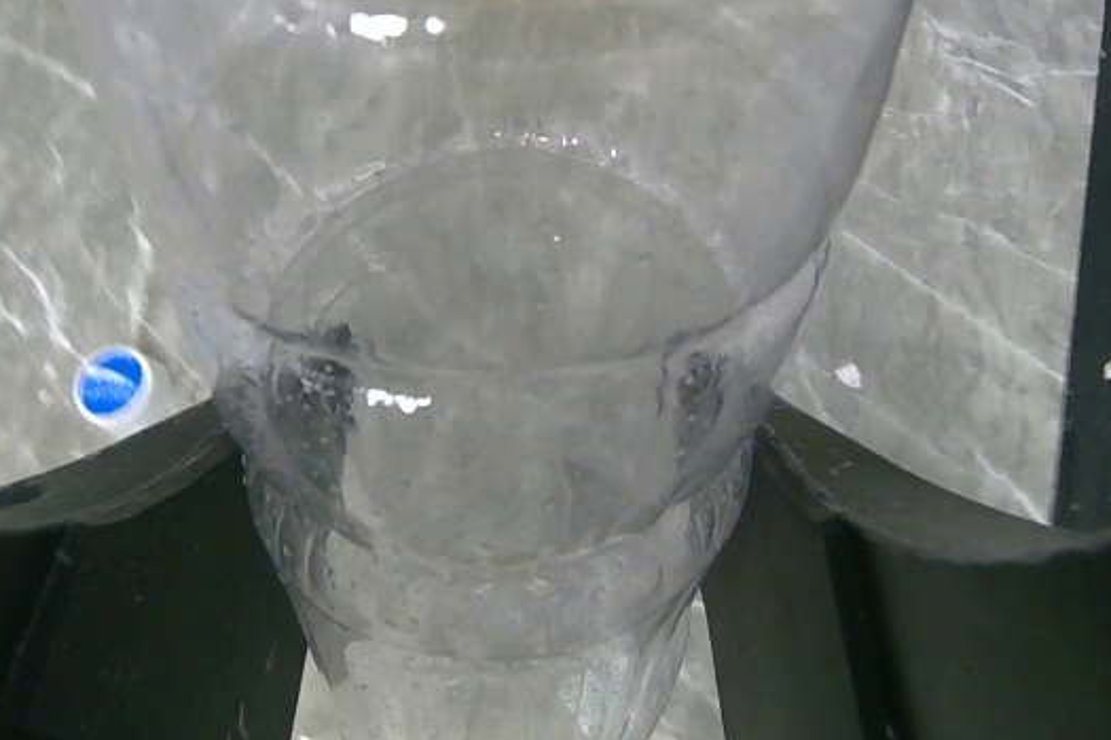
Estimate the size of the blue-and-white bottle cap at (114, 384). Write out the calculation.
Actual span ≈ 2.9 cm
Edge pixels: (95, 424), (131, 350)
Span in the image = √((131 − 95)² + (424 − 350)²) = 82 px
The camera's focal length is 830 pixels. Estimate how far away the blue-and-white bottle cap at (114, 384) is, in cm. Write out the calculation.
Distance = focal length × actual span / span in the image = 830 × 2.9 / 82 = 29.4 cm
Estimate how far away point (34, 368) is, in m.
0.325
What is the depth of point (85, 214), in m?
0.354
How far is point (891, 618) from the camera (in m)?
0.062
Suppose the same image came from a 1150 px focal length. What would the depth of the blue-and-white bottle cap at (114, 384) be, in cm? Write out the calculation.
Distance = focal length × actual span / span in the image = 1150 × 2.9 / 82 = 40.7 cm
